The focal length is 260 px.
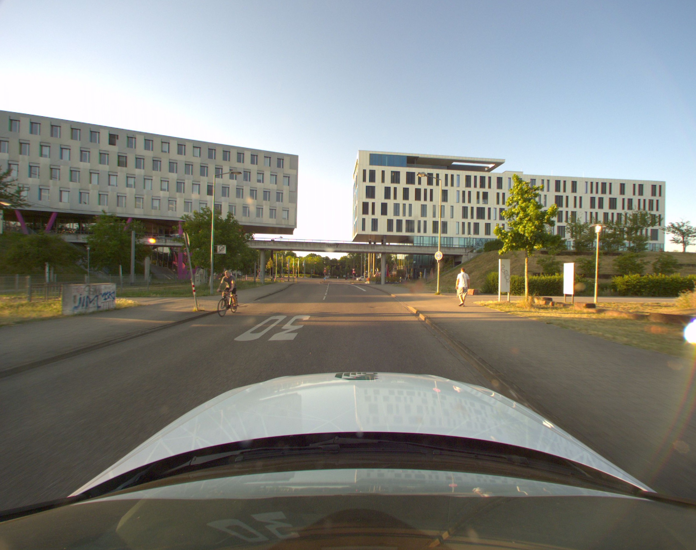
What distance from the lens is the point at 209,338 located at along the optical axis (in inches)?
253

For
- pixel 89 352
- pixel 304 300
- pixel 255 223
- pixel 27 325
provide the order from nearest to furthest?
1. pixel 89 352
2. pixel 27 325
3. pixel 304 300
4. pixel 255 223

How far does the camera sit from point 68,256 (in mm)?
27743

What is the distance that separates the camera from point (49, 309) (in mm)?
9099

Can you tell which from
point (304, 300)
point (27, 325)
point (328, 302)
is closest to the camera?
point (27, 325)

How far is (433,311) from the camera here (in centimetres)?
1000

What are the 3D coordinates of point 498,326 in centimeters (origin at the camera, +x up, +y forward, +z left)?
(-141, 697, -390)

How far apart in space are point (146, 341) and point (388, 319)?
674 cm

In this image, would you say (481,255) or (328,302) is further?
(481,255)

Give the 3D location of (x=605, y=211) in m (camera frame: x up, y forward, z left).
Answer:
(14.27, 60.49, -58.67)

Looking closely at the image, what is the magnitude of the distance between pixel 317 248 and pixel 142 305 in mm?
32342

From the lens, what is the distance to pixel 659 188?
61671 mm

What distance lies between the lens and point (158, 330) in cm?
758

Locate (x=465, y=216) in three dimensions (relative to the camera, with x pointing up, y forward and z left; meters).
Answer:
(12.51, 57.66, -24.87)

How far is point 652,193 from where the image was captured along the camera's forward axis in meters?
61.5

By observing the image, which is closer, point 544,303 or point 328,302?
point 544,303

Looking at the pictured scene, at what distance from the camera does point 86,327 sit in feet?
23.2

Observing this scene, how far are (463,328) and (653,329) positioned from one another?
4808 millimetres

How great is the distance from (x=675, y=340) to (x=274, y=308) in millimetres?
12675

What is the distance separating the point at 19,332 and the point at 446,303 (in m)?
14.6

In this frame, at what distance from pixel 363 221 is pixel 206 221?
34.4 m

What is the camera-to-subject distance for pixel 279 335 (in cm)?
672

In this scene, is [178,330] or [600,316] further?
[600,316]
